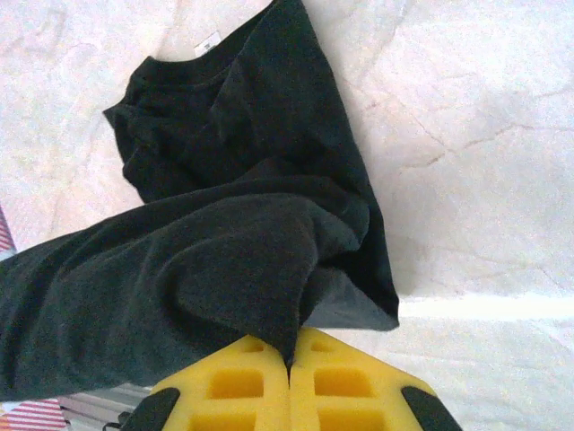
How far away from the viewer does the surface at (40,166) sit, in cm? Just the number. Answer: 47.4
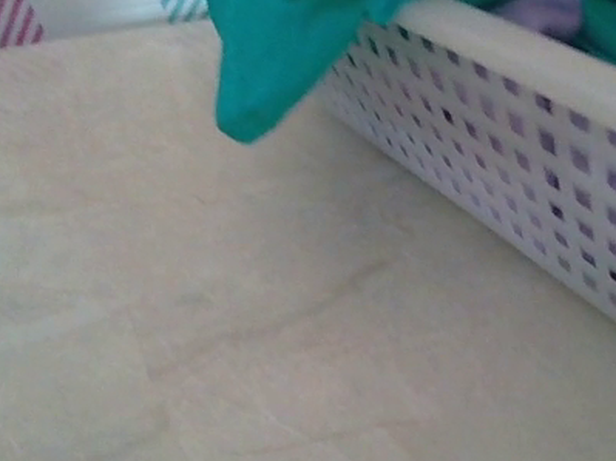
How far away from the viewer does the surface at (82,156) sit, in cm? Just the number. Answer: 32.7
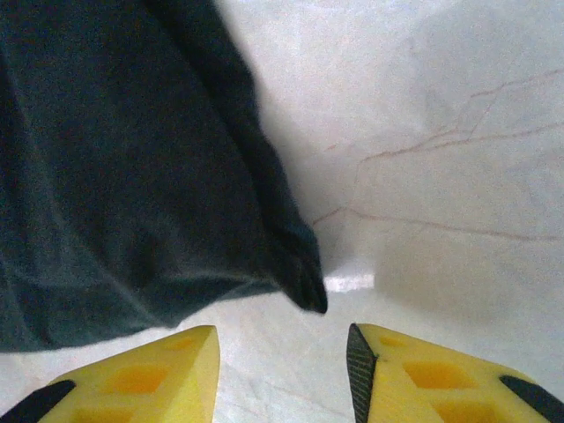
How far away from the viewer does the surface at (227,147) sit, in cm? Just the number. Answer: 10.3
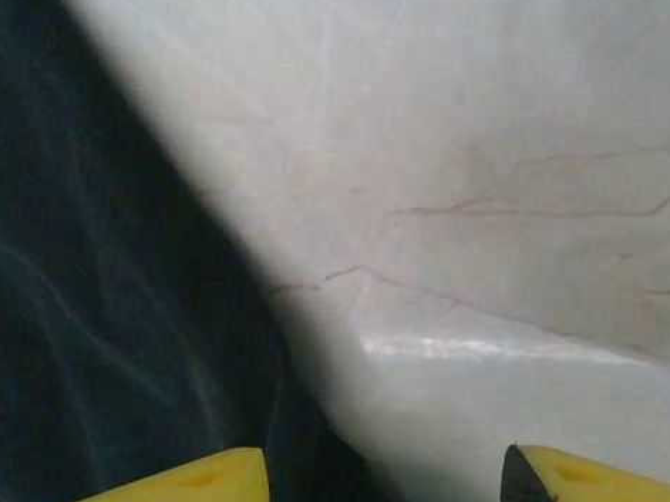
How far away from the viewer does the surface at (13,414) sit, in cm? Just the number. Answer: 19.0
